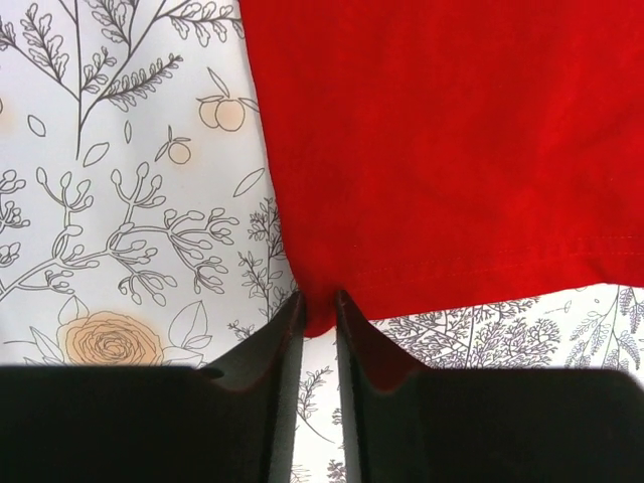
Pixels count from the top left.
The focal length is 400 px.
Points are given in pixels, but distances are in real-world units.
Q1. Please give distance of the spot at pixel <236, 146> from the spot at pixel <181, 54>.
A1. 0.029 meters

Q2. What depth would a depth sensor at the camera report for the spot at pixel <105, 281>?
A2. 0.144 meters

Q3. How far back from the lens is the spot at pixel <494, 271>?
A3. 0.146 meters

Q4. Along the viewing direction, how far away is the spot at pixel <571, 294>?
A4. 0.159 meters

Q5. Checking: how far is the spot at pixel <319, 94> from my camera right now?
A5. 0.115 meters

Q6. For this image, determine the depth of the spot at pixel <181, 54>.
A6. 0.110 meters

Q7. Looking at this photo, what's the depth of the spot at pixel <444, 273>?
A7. 0.146 meters

